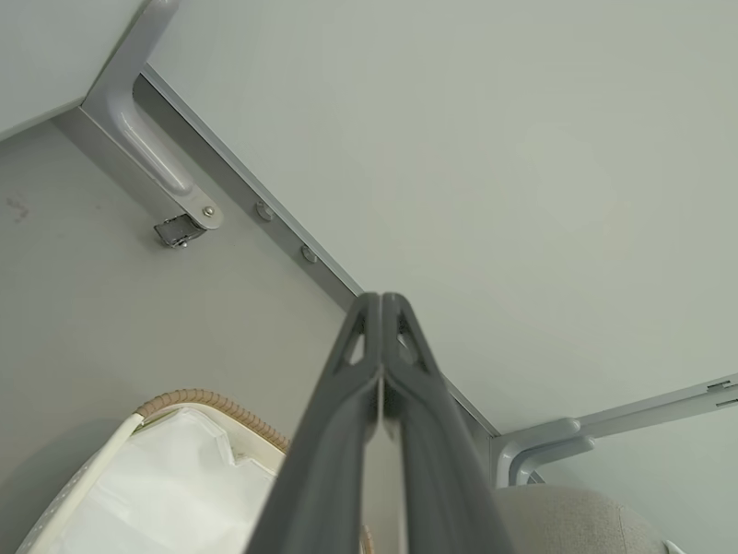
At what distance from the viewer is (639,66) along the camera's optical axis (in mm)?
494

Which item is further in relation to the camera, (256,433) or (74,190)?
(74,190)

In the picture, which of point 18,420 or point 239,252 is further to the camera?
point 239,252

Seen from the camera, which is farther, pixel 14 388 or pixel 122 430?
pixel 14 388

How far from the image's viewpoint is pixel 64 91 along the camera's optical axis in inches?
18.22

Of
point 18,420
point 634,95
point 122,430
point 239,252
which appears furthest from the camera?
point 239,252

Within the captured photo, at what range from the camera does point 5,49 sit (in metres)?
0.324

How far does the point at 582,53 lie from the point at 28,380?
684 millimetres

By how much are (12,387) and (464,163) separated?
1.890 ft

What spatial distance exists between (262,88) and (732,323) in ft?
2.567

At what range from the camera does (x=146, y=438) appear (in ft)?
1.282

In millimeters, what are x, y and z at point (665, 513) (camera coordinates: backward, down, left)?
(-1012, 554, -695)

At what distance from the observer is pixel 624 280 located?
2.194ft

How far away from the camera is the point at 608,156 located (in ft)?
1.850

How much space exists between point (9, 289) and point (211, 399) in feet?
0.839

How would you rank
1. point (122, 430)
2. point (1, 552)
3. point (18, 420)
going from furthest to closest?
point (18, 420) > point (1, 552) > point (122, 430)

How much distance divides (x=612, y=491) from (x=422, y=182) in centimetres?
87.0

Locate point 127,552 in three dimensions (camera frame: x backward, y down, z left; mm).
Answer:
(-377, 241, 210)

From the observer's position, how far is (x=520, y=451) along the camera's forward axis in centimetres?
93.7

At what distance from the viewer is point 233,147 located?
2.192 feet

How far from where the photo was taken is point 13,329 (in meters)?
0.440

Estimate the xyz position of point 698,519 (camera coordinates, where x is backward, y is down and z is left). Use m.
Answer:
(-1.000, 0.564, -0.768)

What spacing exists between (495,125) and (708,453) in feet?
2.644
